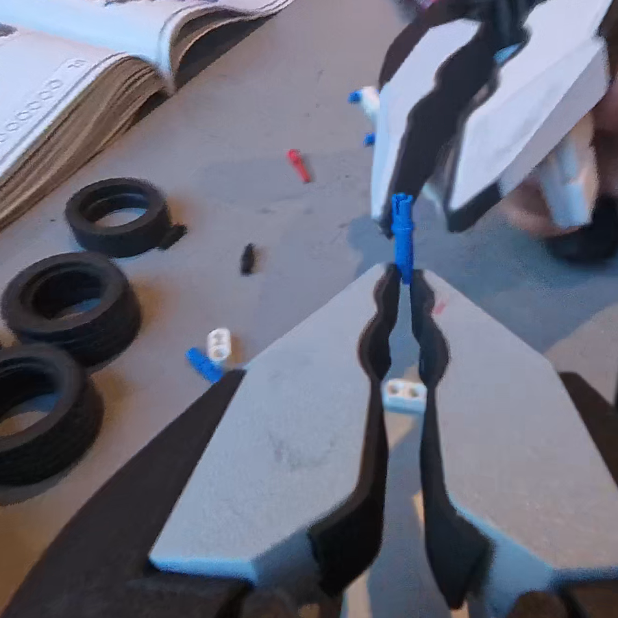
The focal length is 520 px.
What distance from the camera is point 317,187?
289mm

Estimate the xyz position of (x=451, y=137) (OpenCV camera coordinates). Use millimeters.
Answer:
(47, -54, 161)

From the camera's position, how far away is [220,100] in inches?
13.79

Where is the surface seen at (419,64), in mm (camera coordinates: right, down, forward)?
(38, -80, 169)

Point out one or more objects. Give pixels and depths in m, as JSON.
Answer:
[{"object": "blue pin", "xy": [402, 232], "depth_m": 0.131}]

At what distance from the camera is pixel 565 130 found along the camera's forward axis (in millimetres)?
126

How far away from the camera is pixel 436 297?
113 mm

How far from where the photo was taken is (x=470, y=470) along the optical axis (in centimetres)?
7.3

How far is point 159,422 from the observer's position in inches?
8.00

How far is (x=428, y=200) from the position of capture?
277 mm

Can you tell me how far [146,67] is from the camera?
0.327m
